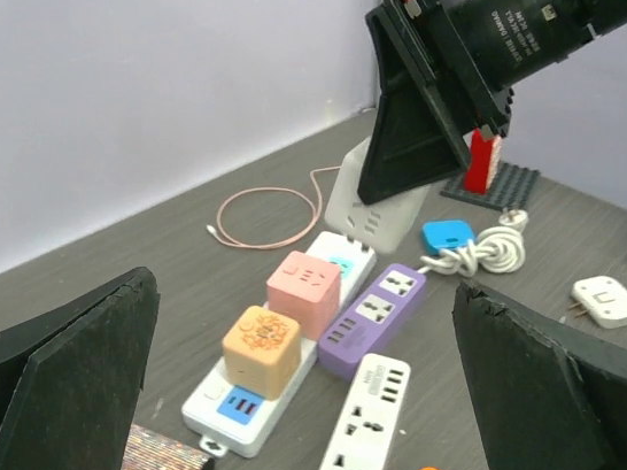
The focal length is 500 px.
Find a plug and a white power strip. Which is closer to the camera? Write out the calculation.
Plug: at (604, 299), depth ≈ 56.7 cm
White power strip: at (354, 460), depth ≈ 41.1 cm
Comparison: 41.1 < 56.7
Closer to the camera: white power strip
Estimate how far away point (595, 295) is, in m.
0.572
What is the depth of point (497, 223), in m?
0.715
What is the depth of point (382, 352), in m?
0.537
